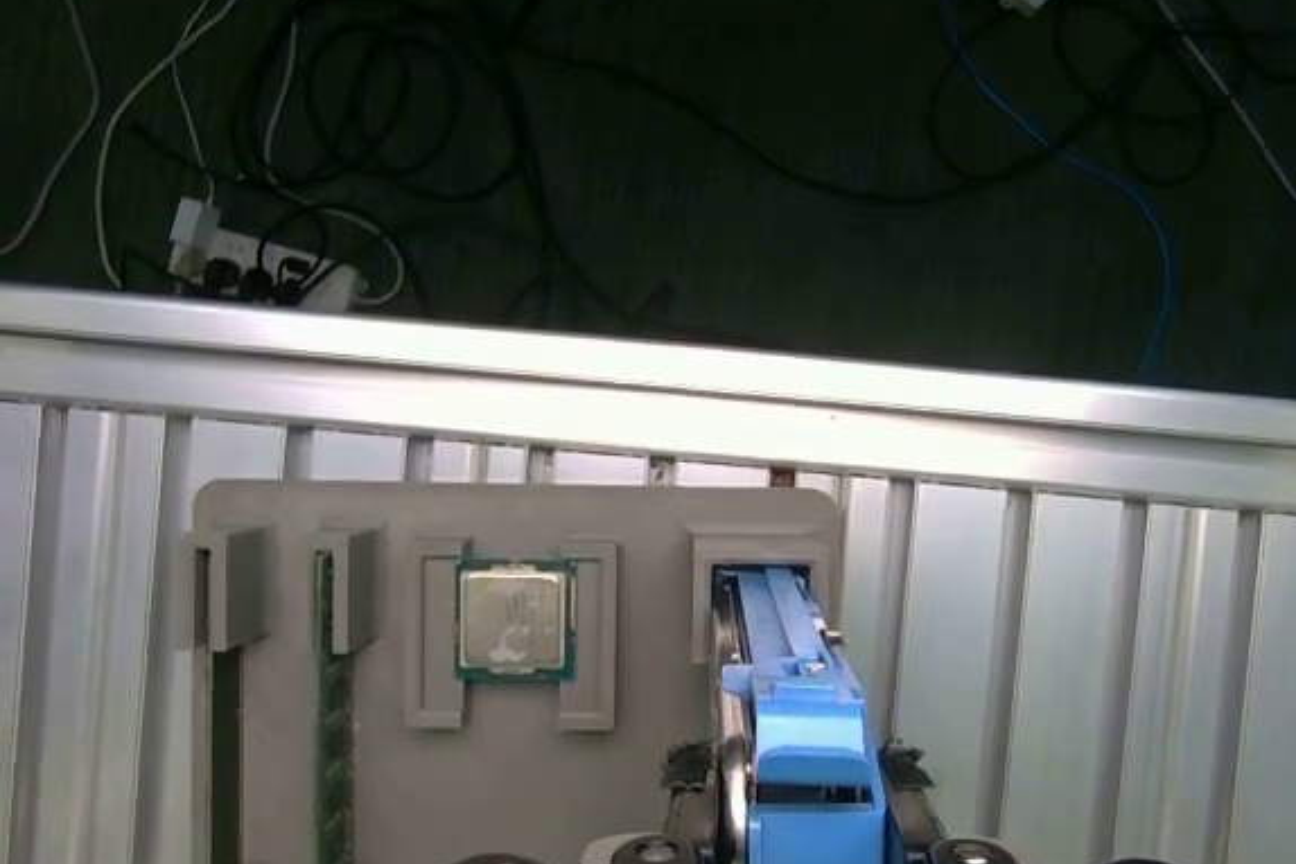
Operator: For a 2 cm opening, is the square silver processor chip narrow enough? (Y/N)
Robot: N
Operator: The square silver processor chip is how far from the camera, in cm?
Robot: 27.4 cm from the camera.
